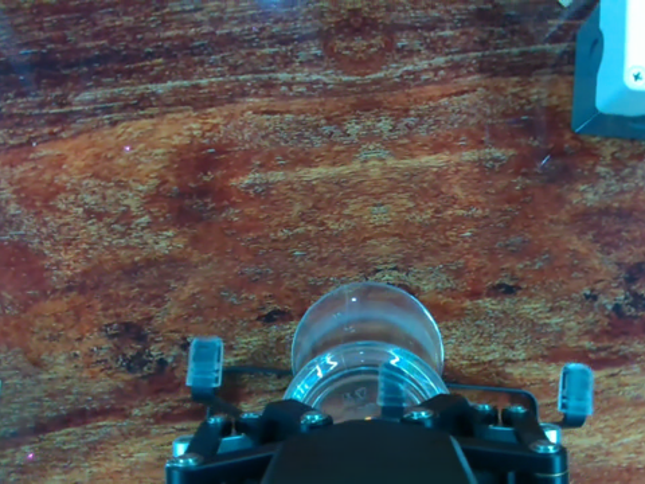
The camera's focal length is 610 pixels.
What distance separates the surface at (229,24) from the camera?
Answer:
about 16.2 inches
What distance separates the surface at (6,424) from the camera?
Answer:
about 15.2 inches
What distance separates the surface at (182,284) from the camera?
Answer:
about 15.5 inches
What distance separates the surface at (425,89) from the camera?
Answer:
about 15.9 inches
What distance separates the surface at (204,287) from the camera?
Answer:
about 15.5 inches
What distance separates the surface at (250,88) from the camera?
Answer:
about 16.0 inches
